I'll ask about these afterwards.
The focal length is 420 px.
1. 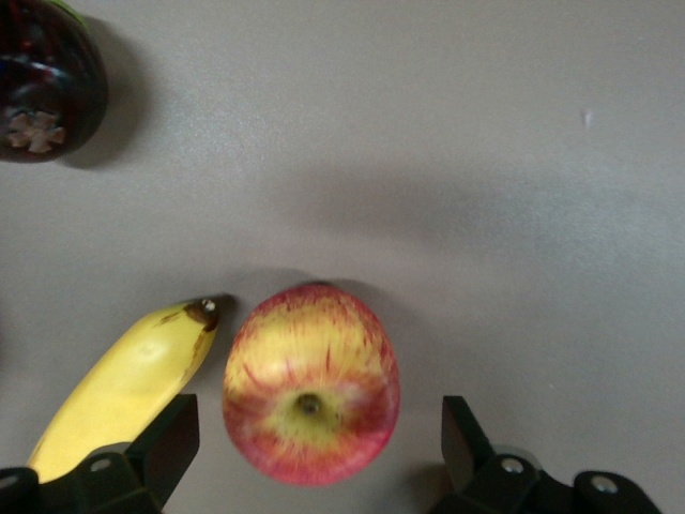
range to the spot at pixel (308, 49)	17.8 cm
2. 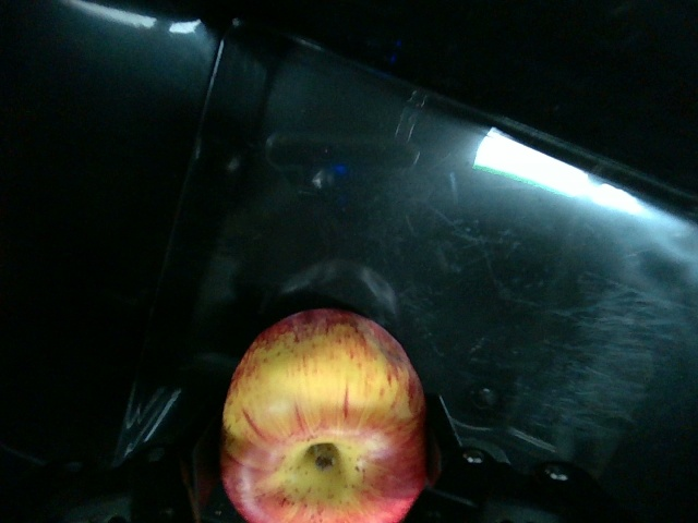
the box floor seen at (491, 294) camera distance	17.5 cm
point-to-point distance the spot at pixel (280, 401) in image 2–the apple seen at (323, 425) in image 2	1.4 cm
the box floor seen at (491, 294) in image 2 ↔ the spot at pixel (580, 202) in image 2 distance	5.0 cm
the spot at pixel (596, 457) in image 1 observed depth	22.5 cm
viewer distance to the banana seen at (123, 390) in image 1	17.3 cm
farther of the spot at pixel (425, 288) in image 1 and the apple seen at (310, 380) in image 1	The spot at pixel (425, 288) in image 1
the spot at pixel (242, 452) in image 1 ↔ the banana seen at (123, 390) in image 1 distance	6.1 cm
